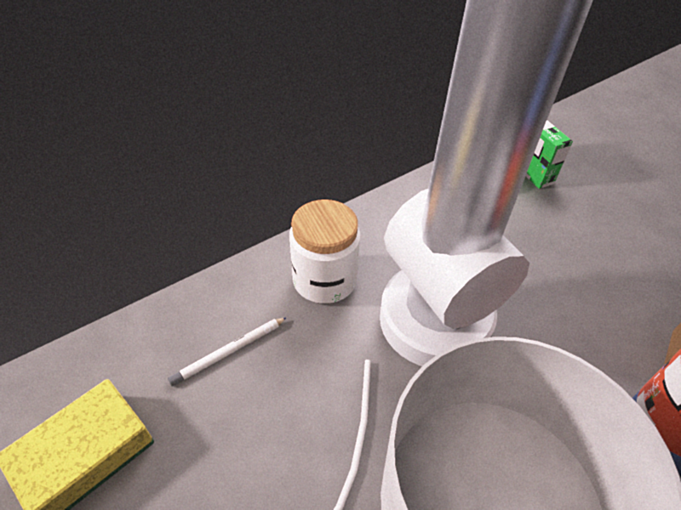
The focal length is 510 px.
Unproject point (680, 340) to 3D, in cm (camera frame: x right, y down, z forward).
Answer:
(35.0, 8.8, 52.7)

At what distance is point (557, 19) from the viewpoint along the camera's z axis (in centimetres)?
28.6

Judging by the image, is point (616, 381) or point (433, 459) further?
point (616, 381)

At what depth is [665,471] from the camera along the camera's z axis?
36.3 centimetres

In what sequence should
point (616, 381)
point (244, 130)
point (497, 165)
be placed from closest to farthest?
point (497, 165) < point (616, 381) < point (244, 130)

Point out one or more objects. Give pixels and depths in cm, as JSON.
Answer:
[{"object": "jar", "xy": [324, 251], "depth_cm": 51.6}, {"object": "pen", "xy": [224, 352], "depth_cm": 53.0}]

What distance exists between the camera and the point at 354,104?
2092 millimetres

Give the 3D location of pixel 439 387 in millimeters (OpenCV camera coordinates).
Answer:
(89, 119, 458)

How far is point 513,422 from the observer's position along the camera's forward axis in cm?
49.2

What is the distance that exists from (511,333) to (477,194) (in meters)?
0.240

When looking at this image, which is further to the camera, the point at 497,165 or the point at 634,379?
the point at 634,379

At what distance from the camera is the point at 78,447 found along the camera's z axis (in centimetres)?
43.6

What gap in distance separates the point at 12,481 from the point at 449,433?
37.6 cm

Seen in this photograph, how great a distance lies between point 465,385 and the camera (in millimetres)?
475

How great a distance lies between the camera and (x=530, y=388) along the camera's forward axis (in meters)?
0.465

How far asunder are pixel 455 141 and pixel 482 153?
0.84 inches

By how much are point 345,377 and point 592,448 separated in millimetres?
232

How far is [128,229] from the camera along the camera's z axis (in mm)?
1598
